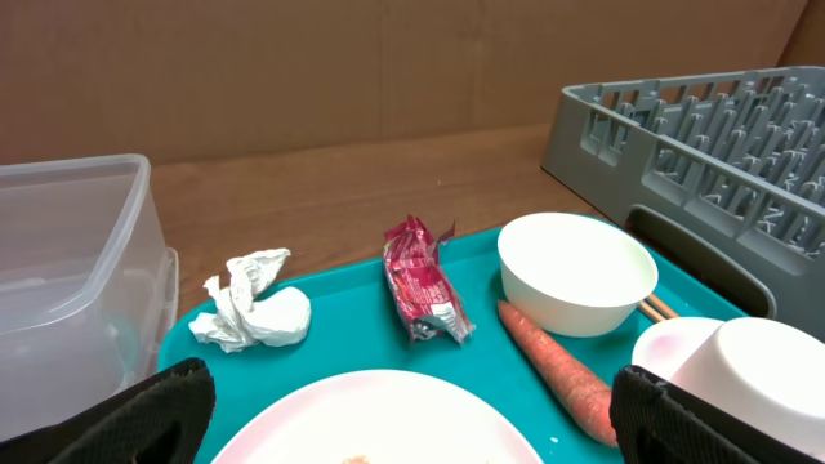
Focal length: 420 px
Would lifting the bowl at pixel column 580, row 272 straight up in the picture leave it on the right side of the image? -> yes
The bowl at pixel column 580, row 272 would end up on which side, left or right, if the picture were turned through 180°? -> left
